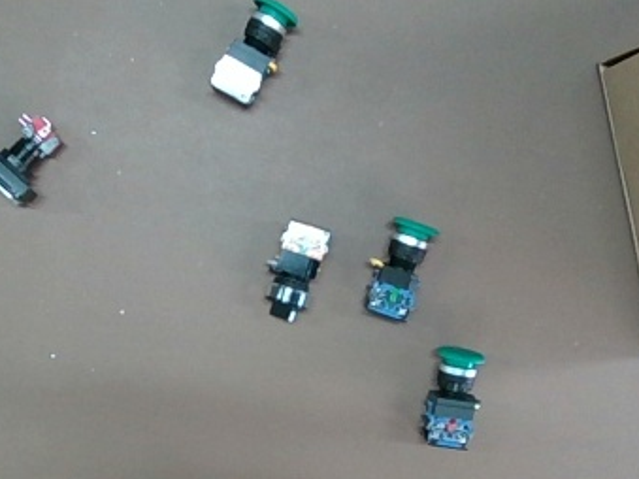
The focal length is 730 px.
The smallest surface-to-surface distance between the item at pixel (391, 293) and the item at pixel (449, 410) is 37 millimeters.
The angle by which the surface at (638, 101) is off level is 90°.
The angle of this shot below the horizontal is 84°.
